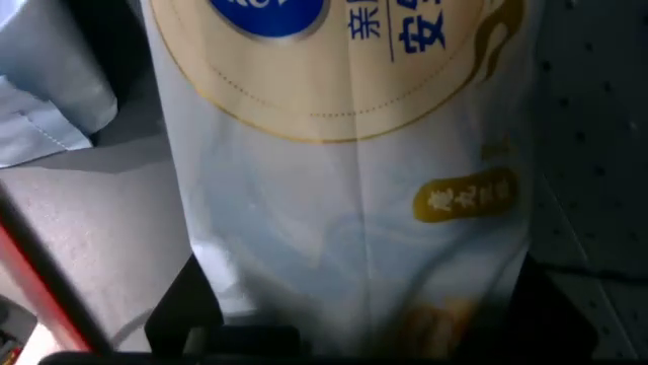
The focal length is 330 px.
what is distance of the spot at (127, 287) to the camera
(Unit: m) Looks like 0.188 metres.
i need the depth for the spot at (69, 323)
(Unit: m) 0.185 metres from the camera.
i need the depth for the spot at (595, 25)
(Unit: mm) It's 176 millimetres away.
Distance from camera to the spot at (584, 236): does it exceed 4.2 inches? Yes.
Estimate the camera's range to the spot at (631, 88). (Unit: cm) Close to 17.8 centimetres.
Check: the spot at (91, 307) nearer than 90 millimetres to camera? No.
